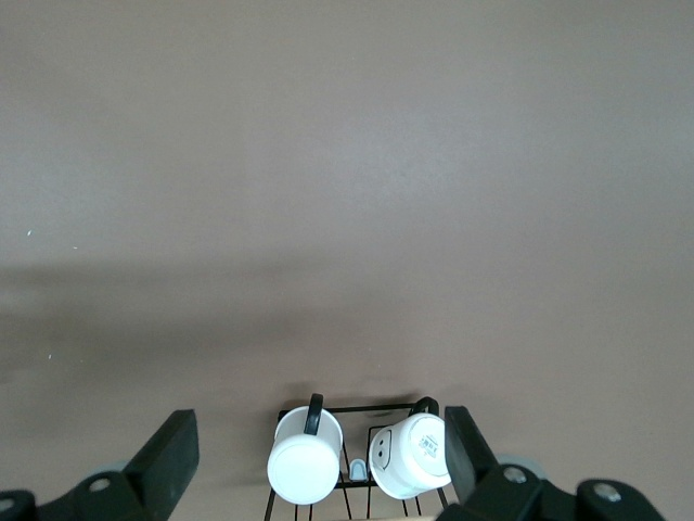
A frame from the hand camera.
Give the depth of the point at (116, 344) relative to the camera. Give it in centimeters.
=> 62.6 centimeters from the camera.
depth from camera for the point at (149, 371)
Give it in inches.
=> Maybe 25.0 inches.
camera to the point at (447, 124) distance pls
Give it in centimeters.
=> Depth: 59.1 centimeters.
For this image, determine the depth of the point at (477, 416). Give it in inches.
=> It's about 25.9 inches away.
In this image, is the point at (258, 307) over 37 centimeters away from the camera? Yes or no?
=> yes
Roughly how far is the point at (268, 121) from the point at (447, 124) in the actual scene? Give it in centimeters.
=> Just about 25.1 centimeters.
